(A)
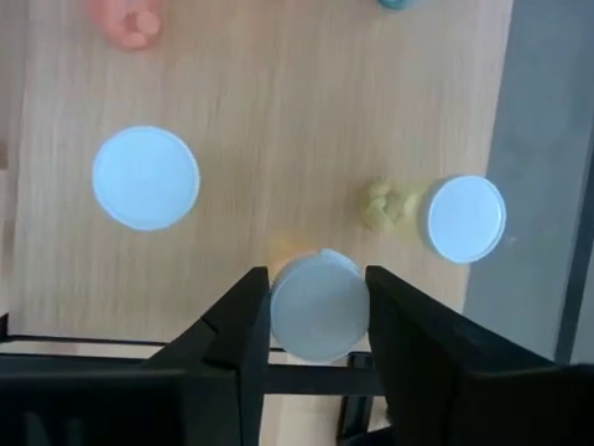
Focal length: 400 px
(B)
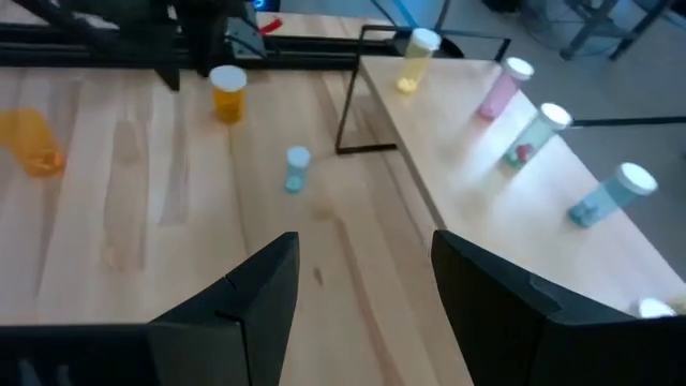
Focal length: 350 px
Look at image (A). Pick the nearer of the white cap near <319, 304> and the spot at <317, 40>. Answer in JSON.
{"value": "white cap near <319, 304>"}
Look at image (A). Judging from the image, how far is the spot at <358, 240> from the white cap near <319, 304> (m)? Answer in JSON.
{"value_m": 0.085}
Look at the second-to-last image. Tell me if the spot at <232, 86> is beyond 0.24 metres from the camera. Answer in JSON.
{"value": false}
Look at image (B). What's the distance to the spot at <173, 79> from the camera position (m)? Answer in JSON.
{"value_m": 0.340}
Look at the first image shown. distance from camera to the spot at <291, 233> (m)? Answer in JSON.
{"value_m": 0.173}
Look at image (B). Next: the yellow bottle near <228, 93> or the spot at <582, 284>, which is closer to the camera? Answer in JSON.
{"value": "spot at <582, 284>"}
